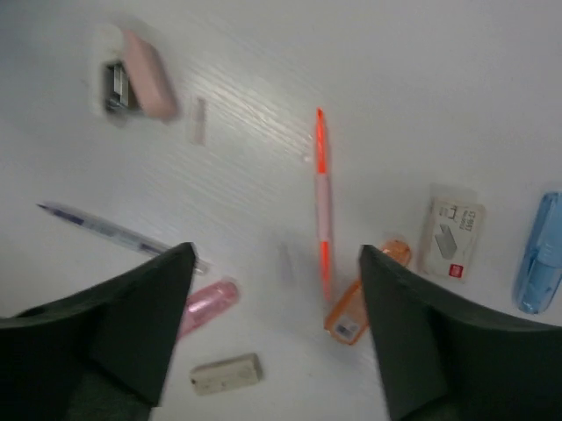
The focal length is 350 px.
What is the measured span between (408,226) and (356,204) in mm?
40

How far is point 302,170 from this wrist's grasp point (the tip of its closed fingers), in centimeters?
11.2

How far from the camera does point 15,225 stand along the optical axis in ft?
0.932

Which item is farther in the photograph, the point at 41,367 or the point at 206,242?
the point at 206,242

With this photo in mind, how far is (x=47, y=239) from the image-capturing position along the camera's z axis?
282 millimetres

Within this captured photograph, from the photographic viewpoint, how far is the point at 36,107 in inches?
10.60

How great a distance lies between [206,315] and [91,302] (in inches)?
7.72

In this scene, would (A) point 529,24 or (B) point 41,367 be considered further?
(A) point 529,24

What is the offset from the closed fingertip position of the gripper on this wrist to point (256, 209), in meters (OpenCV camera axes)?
(-0.018, -0.018, 0.108)

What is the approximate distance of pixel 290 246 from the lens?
0.257 metres

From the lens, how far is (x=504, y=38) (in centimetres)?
22.4

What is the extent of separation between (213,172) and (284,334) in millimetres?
135

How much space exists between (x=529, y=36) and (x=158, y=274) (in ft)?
0.869

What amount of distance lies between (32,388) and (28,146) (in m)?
0.282

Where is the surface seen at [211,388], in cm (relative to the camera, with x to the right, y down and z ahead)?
(-6.2, 14.4, 27.3)

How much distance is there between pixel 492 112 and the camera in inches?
9.05

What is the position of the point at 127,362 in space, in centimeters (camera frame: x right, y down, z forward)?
(-4.2, 4.1, 9.0)

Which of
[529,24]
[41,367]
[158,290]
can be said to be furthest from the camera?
[529,24]

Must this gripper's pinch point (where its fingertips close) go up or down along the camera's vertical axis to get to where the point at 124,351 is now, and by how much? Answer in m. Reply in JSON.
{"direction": "down", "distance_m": 0.018}

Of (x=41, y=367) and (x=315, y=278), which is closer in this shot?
(x=41, y=367)

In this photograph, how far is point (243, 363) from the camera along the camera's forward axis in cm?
26.5

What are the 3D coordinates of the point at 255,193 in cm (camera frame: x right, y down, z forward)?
(-2.4, -1.1, 25.6)

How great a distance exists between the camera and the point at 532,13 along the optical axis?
0.725ft

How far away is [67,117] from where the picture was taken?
0.267 metres

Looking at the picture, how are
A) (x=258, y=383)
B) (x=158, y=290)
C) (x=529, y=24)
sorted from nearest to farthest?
(x=158, y=290)
(x=529, y=24)
(x=258, y=383)

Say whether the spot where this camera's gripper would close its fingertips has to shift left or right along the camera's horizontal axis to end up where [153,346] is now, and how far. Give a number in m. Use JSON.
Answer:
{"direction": "left", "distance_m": 0.036}
